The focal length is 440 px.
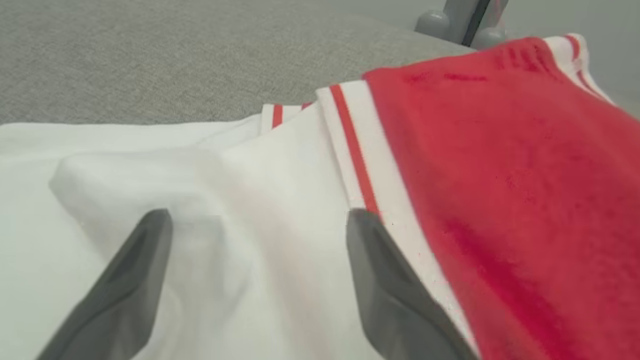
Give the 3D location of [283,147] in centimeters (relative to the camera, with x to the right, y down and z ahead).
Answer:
(-1.2, -1.0, 13.8)

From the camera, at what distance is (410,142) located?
0.126 m

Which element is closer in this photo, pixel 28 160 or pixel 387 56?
pixel 28 160

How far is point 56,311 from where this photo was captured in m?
0.106

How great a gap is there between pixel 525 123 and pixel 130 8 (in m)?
0.206

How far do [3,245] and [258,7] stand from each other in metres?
0.193

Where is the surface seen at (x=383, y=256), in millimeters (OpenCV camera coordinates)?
(12, 15, 91)

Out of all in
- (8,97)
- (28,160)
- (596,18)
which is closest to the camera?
(28,160)

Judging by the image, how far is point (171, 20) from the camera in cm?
22.4

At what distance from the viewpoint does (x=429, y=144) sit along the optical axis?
0.125 m

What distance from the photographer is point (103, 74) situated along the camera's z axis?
0.587ft

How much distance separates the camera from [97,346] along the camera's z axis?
6.6 cm

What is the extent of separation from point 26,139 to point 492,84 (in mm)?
158

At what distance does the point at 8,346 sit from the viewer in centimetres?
9.8

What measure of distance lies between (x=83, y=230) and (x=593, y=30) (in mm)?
538

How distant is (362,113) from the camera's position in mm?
135

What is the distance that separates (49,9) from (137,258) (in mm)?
206

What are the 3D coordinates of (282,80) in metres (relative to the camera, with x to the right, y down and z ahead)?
(-0.017, -0.045, 0.194)

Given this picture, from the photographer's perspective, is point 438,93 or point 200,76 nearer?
point 438,93

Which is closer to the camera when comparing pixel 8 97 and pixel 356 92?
pixel 356 92

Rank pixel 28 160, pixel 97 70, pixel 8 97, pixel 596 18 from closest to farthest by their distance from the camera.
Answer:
pixel 28 160 < pixel 8 97 < pixel 97 70 < pixel 596 18

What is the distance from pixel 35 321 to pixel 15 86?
0.114 m

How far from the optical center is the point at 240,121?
168 mm
